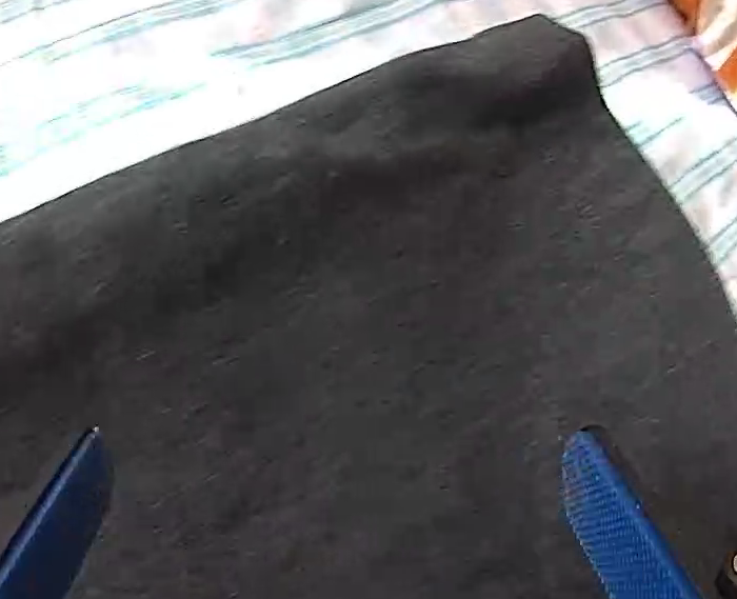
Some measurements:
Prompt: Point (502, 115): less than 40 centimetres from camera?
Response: yes

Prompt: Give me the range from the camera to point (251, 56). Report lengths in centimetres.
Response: about 23.4 centimetres

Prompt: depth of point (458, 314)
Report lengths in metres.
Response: about 0.206 metres

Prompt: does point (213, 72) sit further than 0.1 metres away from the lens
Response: yes

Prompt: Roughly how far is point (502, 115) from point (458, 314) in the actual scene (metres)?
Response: about 0.065 metres

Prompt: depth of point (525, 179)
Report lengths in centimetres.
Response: about 21.1 centimetres

